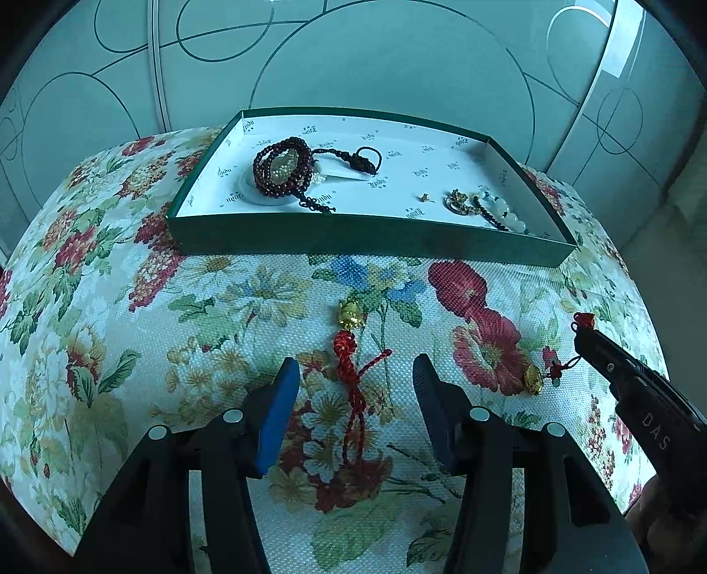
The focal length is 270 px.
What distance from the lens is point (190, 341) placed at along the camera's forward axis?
5.22 inches

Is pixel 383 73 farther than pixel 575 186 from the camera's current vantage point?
No

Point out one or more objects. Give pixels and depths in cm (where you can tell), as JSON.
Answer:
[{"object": "green tray", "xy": [309, 233], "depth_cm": 16.1}, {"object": "gold charm", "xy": [457, 201], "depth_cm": 23.3}, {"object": "dark bead bracelet", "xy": [282, 170]}]

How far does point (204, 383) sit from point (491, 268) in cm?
21.4

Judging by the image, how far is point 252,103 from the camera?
313mm

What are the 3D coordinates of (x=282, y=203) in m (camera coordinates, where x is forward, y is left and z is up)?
(0.199, 0.059, 0.072)

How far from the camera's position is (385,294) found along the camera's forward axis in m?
0.17

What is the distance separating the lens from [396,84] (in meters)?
0.30

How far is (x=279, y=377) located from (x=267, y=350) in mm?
42

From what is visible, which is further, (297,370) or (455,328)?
(455,328)

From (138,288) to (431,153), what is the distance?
33.3cm

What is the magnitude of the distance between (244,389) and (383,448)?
0.08 meters

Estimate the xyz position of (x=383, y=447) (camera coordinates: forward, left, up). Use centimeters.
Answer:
(11.8, -1.3, -7.5)

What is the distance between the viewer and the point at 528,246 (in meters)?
0.18

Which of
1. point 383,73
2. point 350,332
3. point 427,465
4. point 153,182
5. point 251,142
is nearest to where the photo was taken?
point 427,465

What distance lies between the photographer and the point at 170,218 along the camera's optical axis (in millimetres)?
133

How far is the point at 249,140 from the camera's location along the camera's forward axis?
0.27 meters

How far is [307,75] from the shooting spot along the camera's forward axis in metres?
0.29
